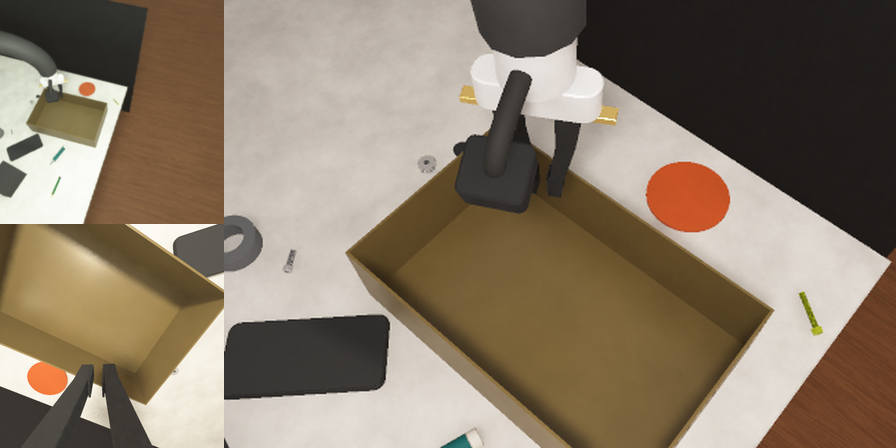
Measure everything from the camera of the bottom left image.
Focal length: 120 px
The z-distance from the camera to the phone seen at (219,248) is 202 mm.
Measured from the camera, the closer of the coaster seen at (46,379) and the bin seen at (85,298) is the bin.
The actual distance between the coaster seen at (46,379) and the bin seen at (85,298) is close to 197 mm.
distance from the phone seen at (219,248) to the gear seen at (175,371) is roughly 234 mm
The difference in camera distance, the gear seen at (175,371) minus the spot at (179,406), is -42 mm.
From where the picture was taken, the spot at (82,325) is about 240 mm away.
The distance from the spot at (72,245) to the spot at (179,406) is 418 mm.
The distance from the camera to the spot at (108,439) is 560 mm.
